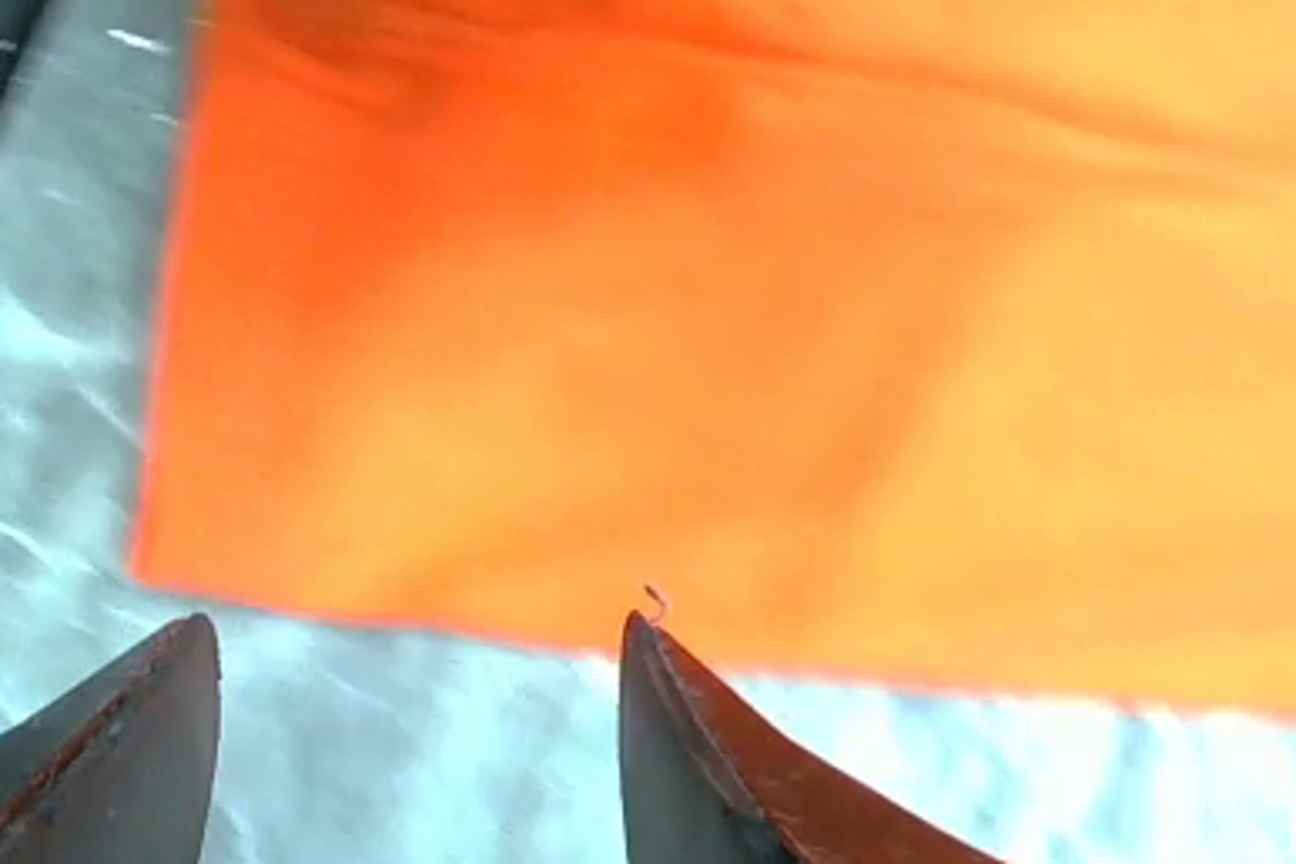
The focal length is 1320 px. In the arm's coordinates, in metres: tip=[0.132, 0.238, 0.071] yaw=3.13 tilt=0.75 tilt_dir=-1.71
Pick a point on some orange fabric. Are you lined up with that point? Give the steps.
Orange fabric: at (869, 172)
Going straight down, the gripper lands at: (383, 558)
Gap right in the image ≈ 0.077 m
Gap up in the image ≈ 0.061 m
Image right, in the arm's axes = (cos(yaw), sin(yaw)) = (cos(3.13), sin(3.13)) = (-1.000, 0.012)
Image up, in the arm's axes = (-sin(yaw), cos(yaw)) = (-0.012, -1.000)
Move = gap right × image right + gap up × image up = 0.077 × (-1.000, 0.012) + 0.061 × (-0.012, -1.000) = (-0.078, -0.060) m
New position = tip + move = (0.132, 0.238) + (-0.078, -0.060) = (0.054, 0.178) m
Length of the move = √((-0.078)² + (-0.060)²) = 0.098 m
Lined up (within 0.02 m)? 0.098 ≥ 0.02, so no
